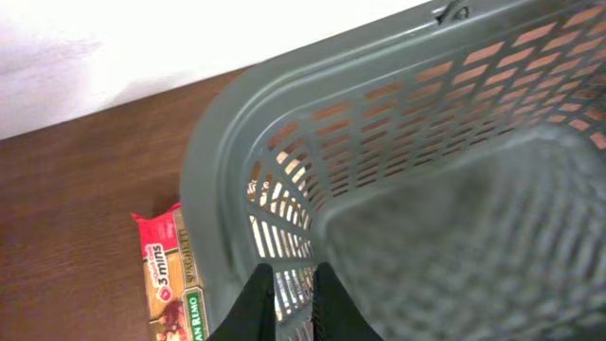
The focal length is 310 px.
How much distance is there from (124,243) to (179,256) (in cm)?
11.2

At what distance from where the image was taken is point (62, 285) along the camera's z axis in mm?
432

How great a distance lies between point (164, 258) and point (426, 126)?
344 mm

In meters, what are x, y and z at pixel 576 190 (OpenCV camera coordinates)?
(0.326, 0.024, 0.362)

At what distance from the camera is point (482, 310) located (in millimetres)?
336

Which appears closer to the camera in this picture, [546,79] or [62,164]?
[546,79]

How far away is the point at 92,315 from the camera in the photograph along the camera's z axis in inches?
16.28

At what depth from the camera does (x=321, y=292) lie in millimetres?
75

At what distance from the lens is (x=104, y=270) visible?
431 mm

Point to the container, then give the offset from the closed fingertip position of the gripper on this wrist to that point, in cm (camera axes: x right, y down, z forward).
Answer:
(204, 189), offset (-4.6, -2.5, 5.2)

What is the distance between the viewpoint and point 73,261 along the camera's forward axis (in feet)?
1.45

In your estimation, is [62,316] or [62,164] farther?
[62,164]

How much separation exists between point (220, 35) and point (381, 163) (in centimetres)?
29.6

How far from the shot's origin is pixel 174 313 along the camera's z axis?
37.0cm

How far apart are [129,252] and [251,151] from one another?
1.181 ft

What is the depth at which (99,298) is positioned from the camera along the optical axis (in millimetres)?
420

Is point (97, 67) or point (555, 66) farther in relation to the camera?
point (97, 67)

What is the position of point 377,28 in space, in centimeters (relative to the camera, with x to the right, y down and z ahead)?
(4.0, -7.5, 16.1)
